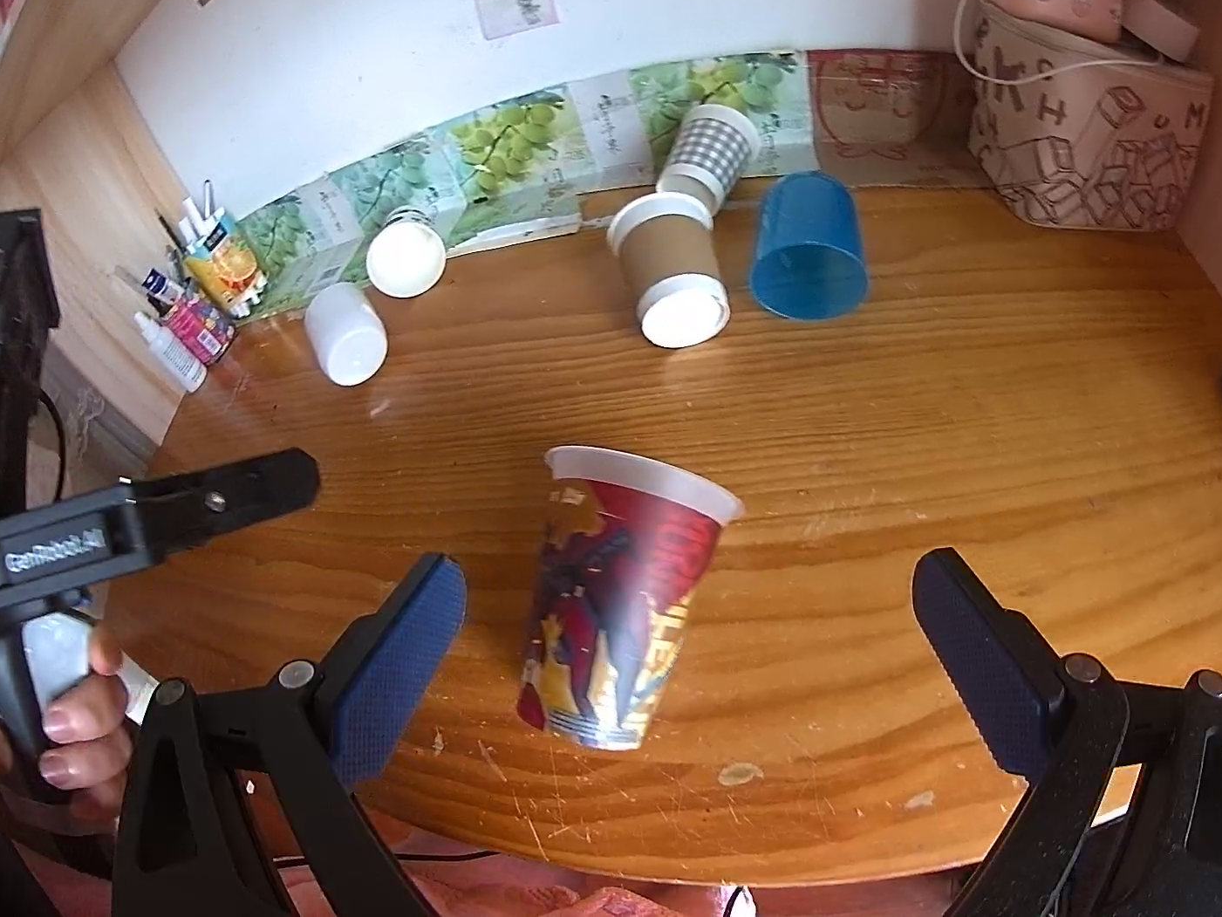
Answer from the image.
I'm about to grab the blue plastic cup located at [811, 269]. How wide is it?
6.3 cm
